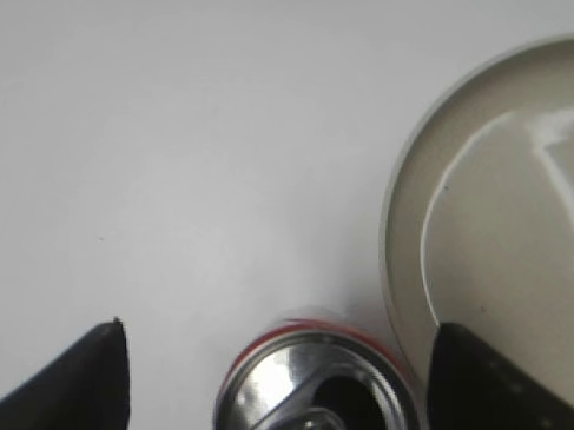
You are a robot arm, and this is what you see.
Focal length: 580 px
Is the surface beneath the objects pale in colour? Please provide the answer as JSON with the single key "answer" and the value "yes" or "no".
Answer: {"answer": "yes"}
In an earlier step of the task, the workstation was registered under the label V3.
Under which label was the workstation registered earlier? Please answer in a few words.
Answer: The label V3.
Roughly how far is the spot at (309, 151) from the spot at (545, 378) in the actual scene, in mm?
Answer: 139 millimetres
Compute the depth of the spot at (246, 106) in camera coordinates. Answer in mm.
Answer: 274 millimetres
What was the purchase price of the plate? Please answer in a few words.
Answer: The photo cannot show this.
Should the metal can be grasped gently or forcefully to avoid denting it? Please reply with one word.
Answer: Gently
Need depth of the plate at (411, 185) from the camera. Answer in mm.
Answer: 252 millimetres
